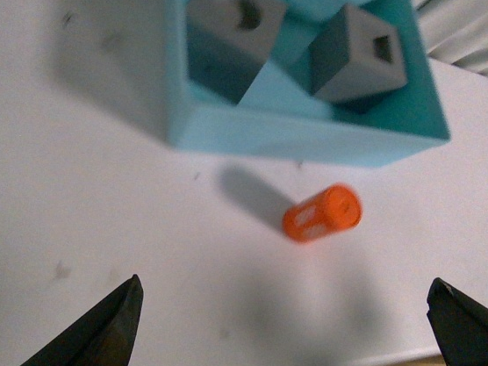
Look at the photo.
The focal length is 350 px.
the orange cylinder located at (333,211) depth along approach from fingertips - 20.8 centimeters
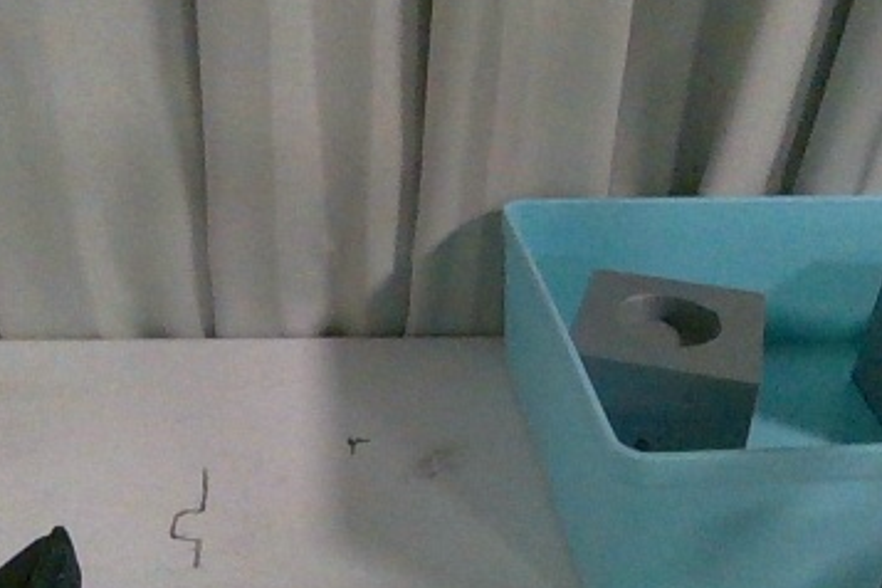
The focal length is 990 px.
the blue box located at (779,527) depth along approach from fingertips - 22.3 centimeters
